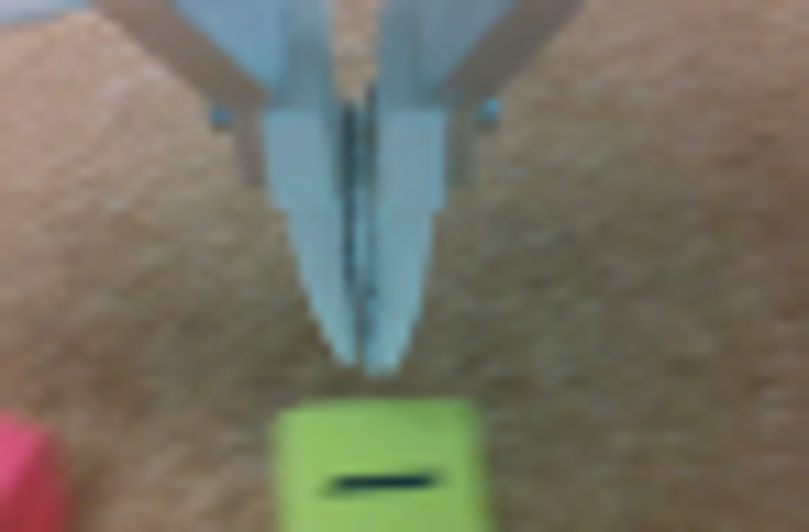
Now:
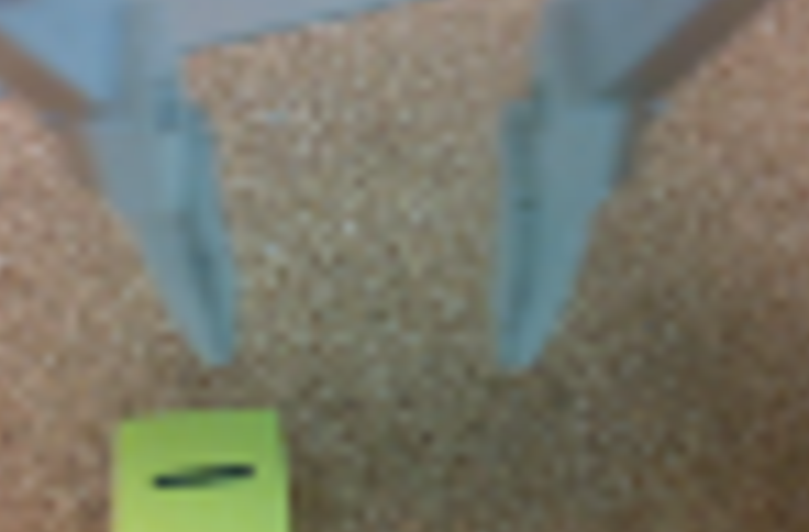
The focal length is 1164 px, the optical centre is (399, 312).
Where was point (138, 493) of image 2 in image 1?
[311, 499]
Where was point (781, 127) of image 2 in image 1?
out of view
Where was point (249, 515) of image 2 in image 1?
out of view
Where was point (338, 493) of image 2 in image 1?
[507, 495]
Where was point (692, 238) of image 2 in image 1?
out of view
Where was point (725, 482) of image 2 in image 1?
out of view
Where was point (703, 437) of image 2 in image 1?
out of view
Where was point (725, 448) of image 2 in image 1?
out of view
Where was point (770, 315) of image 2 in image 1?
out of view
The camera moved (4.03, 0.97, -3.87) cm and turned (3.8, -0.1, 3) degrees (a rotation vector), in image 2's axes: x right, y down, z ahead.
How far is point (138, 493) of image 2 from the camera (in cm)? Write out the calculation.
Same point in image 1: (311, 499)
Lens distortion: small
Without the rotation = (311, 499) rotated by (-3.8, 0.1, -3) degrees = (324, 583)
Shift in x = 324 − 138 = 186 px
Pixels from centre = 324 − 399 = -75 px
Depth = (focal length × move right − pixels from centre × move ahead) / shift = (1164 × 4.03 − (-75) × (-3.87)) / 186 = (4690.92 − 290.25) / 186 = 4400.67 / 186 = 23.7 cm
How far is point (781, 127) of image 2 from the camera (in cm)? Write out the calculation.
Same point in image 1: out of view, so can't triangulate
Estimated depth ≈ 36.6 cm
